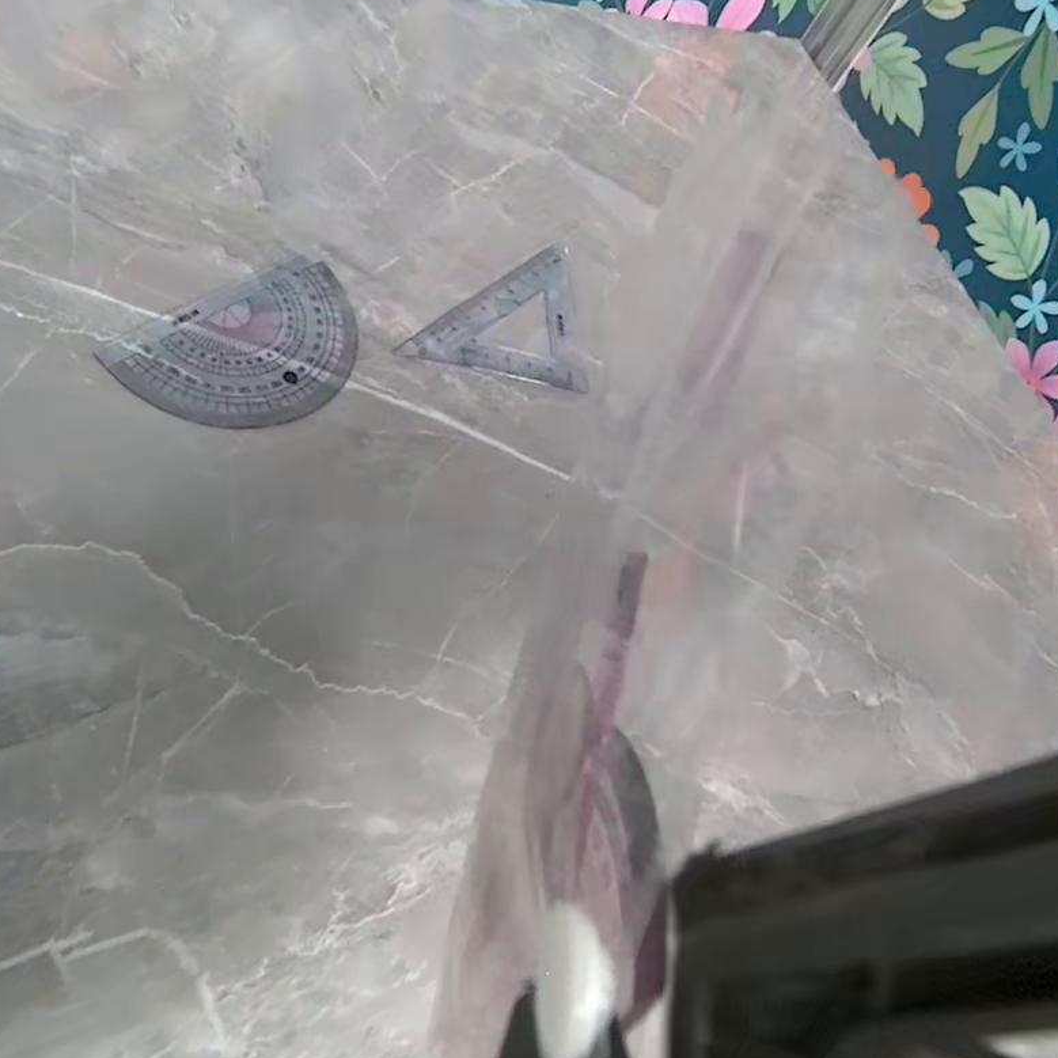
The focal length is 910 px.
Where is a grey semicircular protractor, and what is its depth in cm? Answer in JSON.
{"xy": [245, 360], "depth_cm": 33.3}
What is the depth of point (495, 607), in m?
0.33
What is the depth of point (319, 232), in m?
0.38
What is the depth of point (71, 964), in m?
0.23
